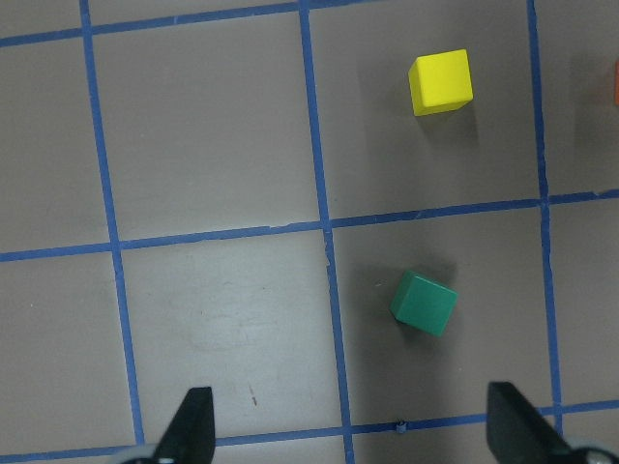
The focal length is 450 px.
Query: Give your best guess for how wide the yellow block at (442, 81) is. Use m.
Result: 0.065 m
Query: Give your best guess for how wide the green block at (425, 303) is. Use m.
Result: 0.063 m
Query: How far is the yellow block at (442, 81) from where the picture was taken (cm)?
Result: 44.5 cm
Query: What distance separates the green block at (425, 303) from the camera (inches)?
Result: 18.1 in
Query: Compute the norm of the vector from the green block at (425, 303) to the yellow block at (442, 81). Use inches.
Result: 8.8 in
